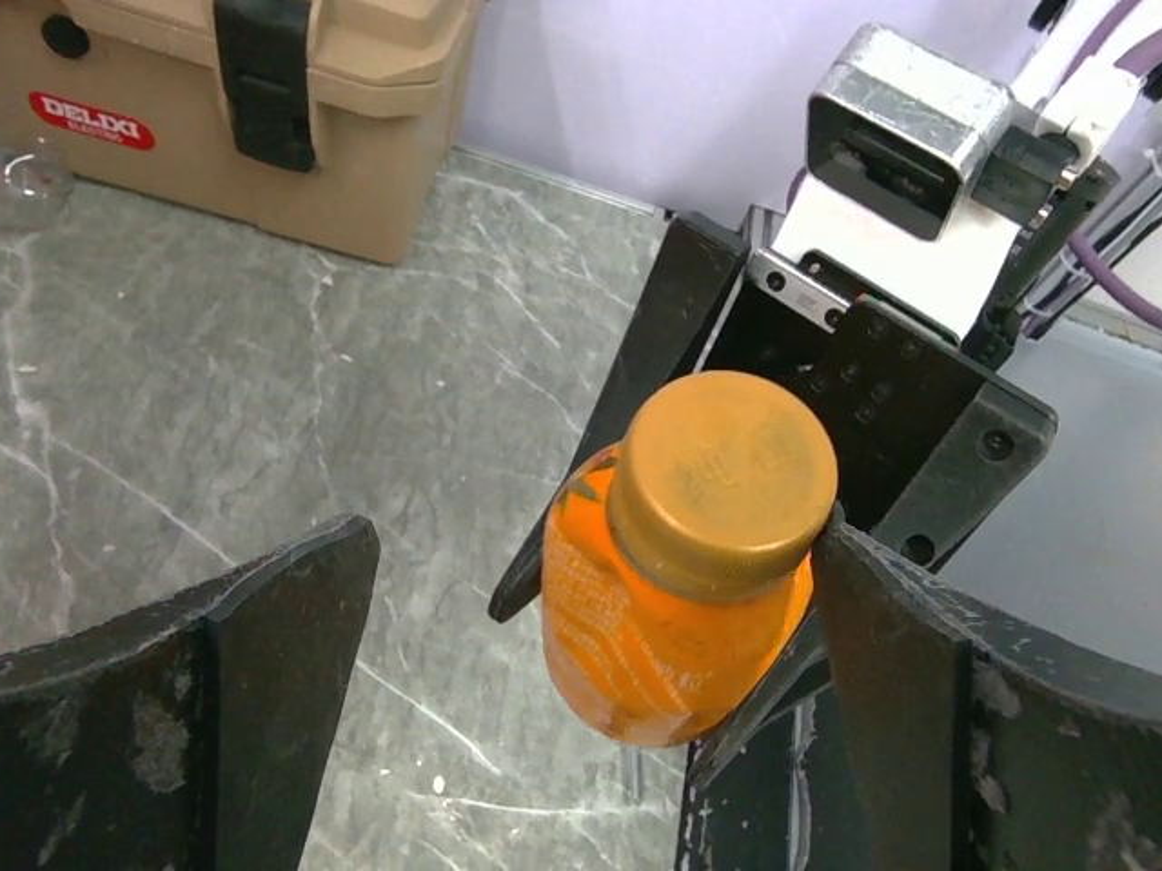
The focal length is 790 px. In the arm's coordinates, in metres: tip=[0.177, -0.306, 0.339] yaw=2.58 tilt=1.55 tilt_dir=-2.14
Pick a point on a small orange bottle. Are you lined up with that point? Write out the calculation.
Small orange bottle: pixel (685, 521)
Going straight down, the gripper lands at: (590, 532)
Error right in the image ≈ 0.013 m
Error up in the image ≈ -0.007 m
Image right, in the arm's axes = (cos(yaw), sin(yaw)) = (cos(2.58), sin(2.58)) = (-0.846, 0.533)
Image up, in the arm's axes = (-sin(yaw), cos(yaw)) = (-0.533, -0.846)
Move = error right · image right + error up · image up = 0.013 · (-0.846, 0.533) + (-0.007) · (-0.533, -0.846) = (-0.007, 0.013) m
Target = tip + move = (0.177, -0.306) + (-0.007, 0.013) = (0.170, -0.293) m
Length of the move = √((-0.007)² + 0.013²) = 0.015 m
Lined up (within 0.02 m)? 0.015 < 0.02, so yes
